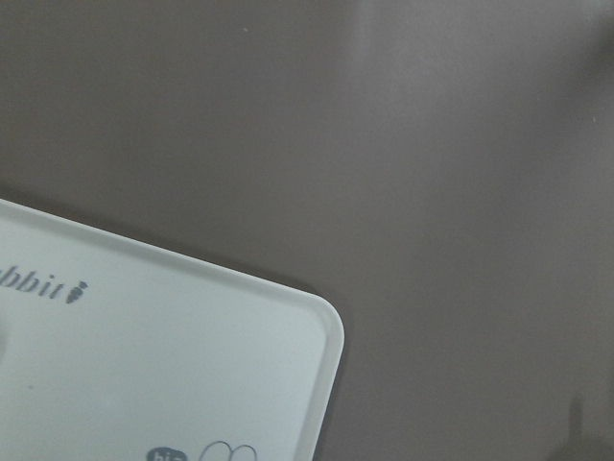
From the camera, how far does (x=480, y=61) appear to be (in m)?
0.41

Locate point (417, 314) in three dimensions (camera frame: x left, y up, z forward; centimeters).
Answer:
(-9.4, -7.0, 38.2)

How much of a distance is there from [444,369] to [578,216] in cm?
20.8

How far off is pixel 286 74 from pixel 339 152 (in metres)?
0.07

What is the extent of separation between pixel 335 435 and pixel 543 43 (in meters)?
0.41

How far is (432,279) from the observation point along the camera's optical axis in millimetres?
387

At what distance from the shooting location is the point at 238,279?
0.33 metres

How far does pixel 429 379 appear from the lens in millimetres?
385

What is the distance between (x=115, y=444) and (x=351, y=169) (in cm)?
26.5

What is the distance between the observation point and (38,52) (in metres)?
0.29

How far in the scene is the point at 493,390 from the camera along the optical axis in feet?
1.33

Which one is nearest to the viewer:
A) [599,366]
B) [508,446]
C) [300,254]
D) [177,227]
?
[177,227]

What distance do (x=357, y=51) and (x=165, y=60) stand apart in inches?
6.01

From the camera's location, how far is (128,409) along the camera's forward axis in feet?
1.01

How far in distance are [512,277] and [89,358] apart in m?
0.36

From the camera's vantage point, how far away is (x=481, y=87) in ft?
1.33

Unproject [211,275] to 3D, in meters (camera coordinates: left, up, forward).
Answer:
(0.070, -0.031, 0.326)

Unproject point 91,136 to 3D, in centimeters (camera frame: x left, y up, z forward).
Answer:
(14.7, 6.6, 30.4)

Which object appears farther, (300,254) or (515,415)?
(515,415)

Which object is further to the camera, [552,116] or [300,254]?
[552,116]

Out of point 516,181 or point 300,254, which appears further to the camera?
point 516,181

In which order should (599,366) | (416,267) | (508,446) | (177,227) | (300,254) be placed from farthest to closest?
(599,366) → (508,446) → (416,267) → (300,254) → (177,227)

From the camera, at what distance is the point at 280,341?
342mm
